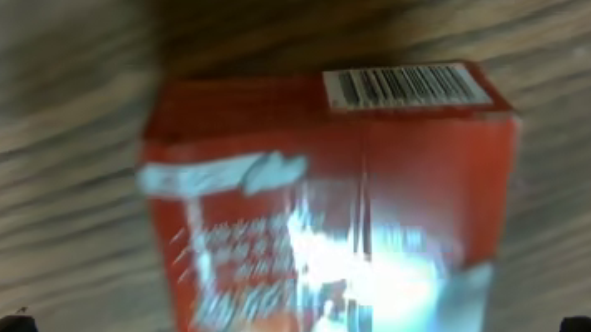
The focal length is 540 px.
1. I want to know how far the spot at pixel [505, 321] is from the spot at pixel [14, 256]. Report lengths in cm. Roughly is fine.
Roughly 14 centimetres.
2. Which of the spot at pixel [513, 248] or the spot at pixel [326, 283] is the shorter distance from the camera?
The spot at pixel [326, 283].
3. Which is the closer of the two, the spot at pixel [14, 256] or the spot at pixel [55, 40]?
The spot at pixel [55, 40].
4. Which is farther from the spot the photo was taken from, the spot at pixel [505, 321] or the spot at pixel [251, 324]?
The spot at pixel [505, 321].
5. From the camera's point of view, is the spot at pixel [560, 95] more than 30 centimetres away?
Nope.
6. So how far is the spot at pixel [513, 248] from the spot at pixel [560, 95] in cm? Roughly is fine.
Roughly 5 centimetres.
